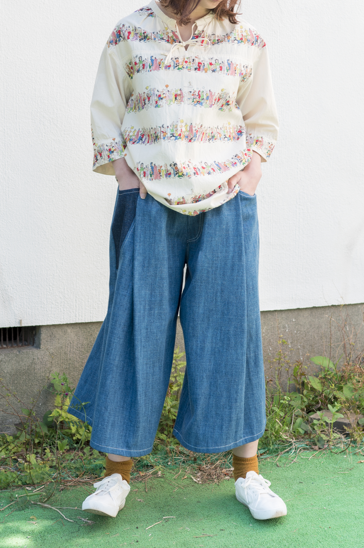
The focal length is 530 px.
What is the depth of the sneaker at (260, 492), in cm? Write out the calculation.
Edge pixels: (247, 472), (278, 517)
True size parallel to the image plane ≈ 15.9 cm
Size in pixels = sqrt((278 - 247)^2 + (517 - 472)^2) = 55 px
Depth = focal length * true size / size in pixels = 530 * 15.9 / 55 = 153.2 cm
